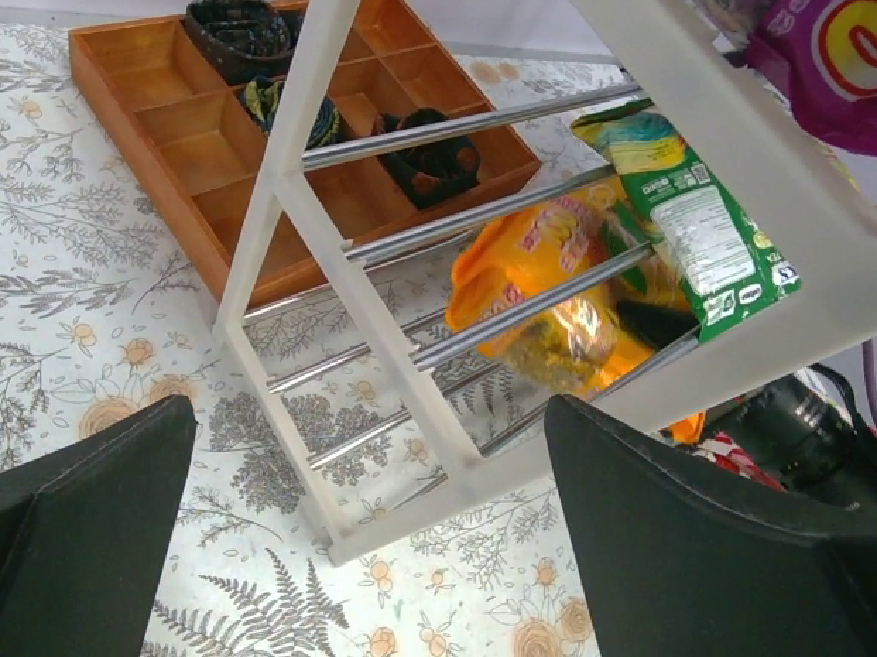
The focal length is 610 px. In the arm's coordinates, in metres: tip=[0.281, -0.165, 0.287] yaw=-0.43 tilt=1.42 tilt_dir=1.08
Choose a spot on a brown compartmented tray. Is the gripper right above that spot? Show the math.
Brown compartmented tray: at (189, 140)
Spot straight below the gripper: (213, 570)
Offset right in the image ~ -0.067 m
Offset up in the image ~ 0.331 m
Image right, in the arm's axes = (cos(yaw), sin(yaw)) = (cos(-0.43), sin(-0.43)) = (0.909, -0.417)
Image up, in the arm's axes = (-sin(yaw), cos(yaw)) = (0.417, 0.909)
Move = offset right * image right + offset up * image up = -0.067 * (0.909, -0.417) + 0.331 * (0.417, 0.909) = (0.077, 0.329) m
New position = tip + move = (0.281, -0.165) + (0.077, 0.329) = (0.358, 0.164) m
Length of the move = sqrt(0.077**2 + 0.329**2) = 0.338 m
Lined up (within 0.02 m)? 0.338 >= 0.02, so no
